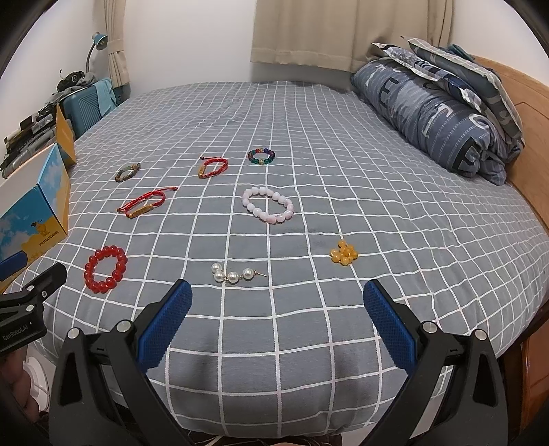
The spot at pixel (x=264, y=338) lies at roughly 6.6 inches from the camera.
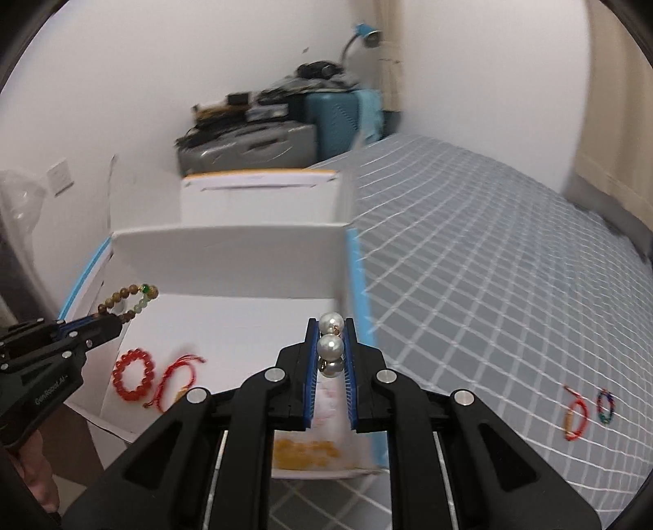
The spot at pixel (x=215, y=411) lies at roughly 2.4 inches from the camera.
